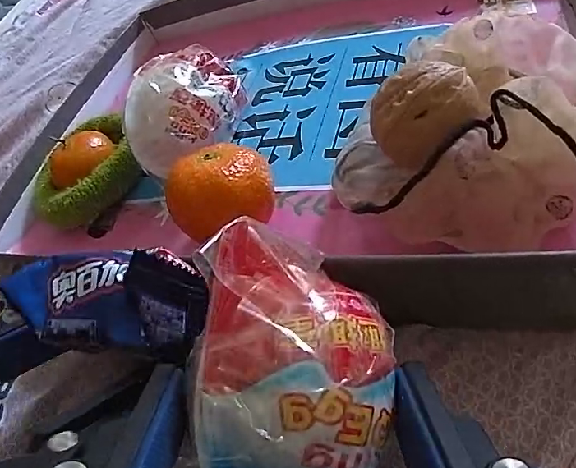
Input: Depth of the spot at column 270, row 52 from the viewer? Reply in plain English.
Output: The camera is 28.2 cm from the spot at column 270, row 52.
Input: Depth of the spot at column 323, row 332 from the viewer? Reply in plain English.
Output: The camera is 10.2 cm from the spot at column 323, row 332.
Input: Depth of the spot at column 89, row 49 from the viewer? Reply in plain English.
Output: The camera is 38.2 cm from the spot at column 89, row 49.
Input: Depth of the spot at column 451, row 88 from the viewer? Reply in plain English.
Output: The camera is 13.4 cm from the spot at column 451, row 88.
